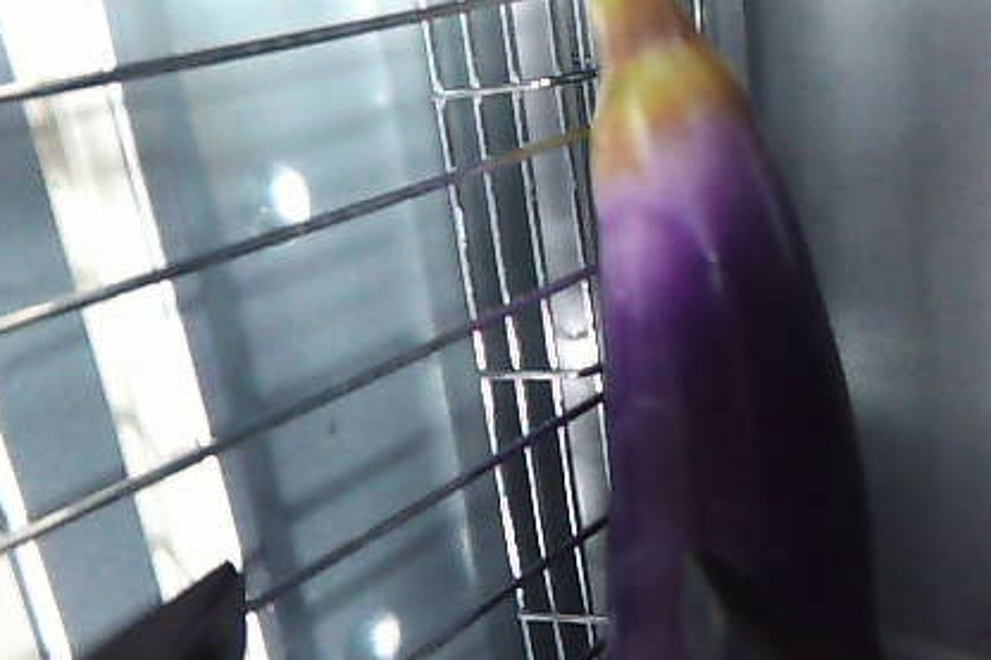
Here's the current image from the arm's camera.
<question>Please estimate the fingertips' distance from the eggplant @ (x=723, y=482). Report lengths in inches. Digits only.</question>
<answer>1.2</answer>
